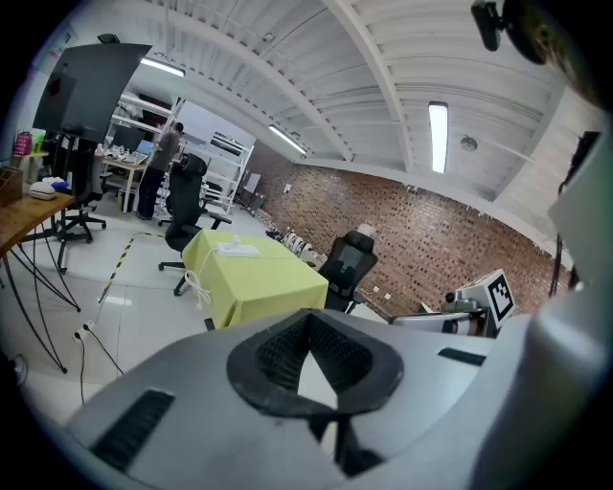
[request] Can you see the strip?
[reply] Yes
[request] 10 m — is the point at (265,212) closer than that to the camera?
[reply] Yes
